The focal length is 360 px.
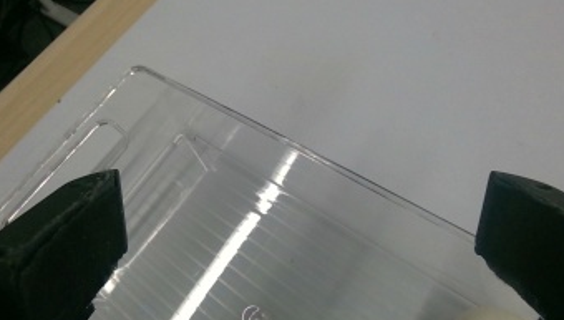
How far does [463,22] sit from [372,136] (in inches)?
4.79

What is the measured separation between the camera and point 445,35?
27.5 centimetres

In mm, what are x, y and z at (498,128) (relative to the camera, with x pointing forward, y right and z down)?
(239, 141, -21)

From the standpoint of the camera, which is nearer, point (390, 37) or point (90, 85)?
point (390, 37)

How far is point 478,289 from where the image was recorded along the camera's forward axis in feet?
0.662

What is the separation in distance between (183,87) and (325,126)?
0.114 metres

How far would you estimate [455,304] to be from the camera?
200 mm

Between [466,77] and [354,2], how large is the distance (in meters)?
0.111

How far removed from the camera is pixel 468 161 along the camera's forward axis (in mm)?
233

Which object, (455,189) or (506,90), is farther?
(506,90)

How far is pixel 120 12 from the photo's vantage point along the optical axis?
0.360 metres

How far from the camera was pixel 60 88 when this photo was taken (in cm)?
32.6

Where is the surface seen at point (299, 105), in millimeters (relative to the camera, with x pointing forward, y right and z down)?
(267, 13, -41)

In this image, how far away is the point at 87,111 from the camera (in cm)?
29.4

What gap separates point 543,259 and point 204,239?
0.632 feet

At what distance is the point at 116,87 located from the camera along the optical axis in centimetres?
29.9
